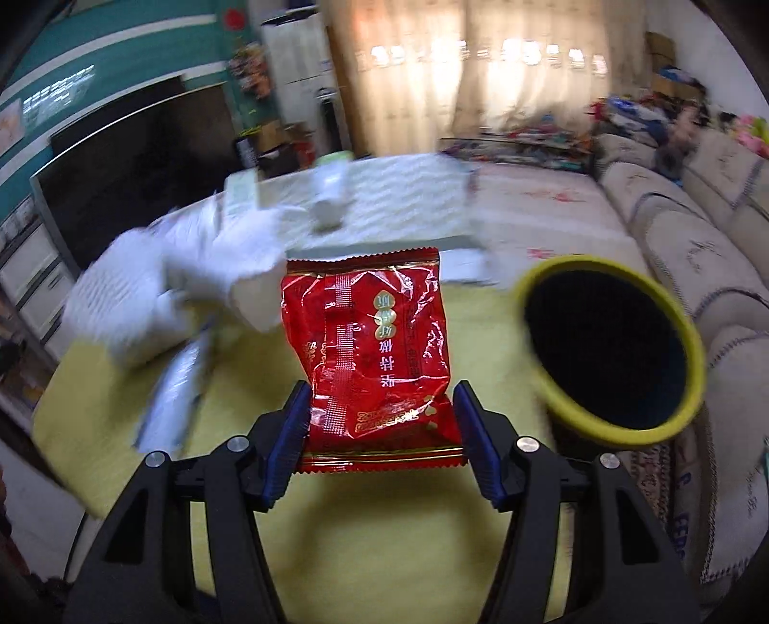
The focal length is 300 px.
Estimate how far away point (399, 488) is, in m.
0.127
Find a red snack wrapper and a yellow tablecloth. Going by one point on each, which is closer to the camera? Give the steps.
Red snack wrapper: at (375, 346), depth ≈ 12.5 cm
Yellow tablecloth: at (384, 551), depth ≈ 10.4 cm
Depths: 10.4 < 12.5
Closer to the camera: yellow tablecloth
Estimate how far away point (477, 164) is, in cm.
202.0
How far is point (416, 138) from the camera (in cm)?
243.6
